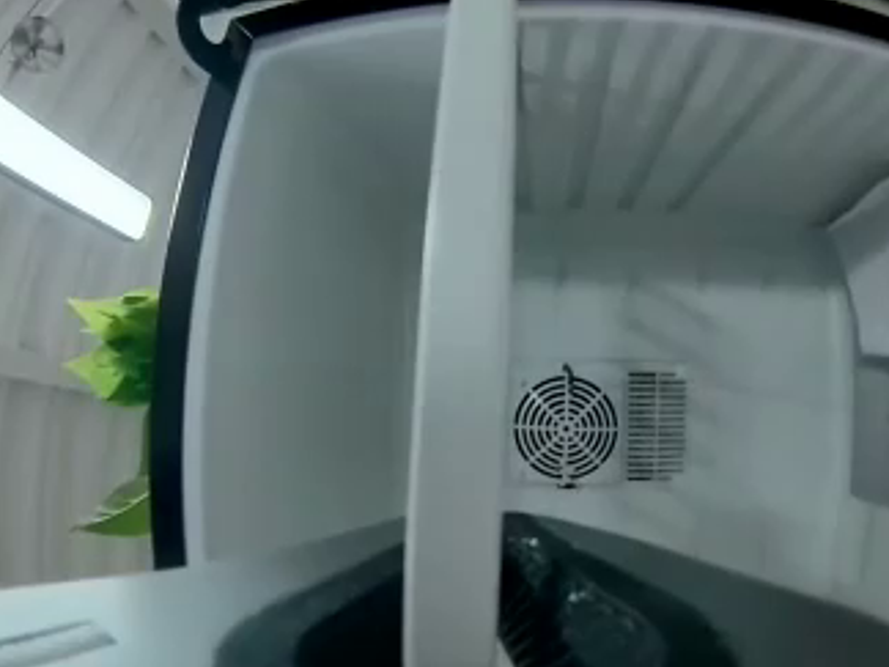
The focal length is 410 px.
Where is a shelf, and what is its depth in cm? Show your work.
Position in the image: (456, 306)
Endpoints: (418, 350), (508, 354)
Size in pixels = √((508 − 418)² + (354 − 350)²) = 90 px
True size ≈ 1.5 cm
Depth = focal length × true size / size in pixels = 410 × 1.5 / 90 = 6.8 cm
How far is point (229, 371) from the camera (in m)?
0.155
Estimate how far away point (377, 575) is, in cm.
7.0
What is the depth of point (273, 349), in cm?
17.3
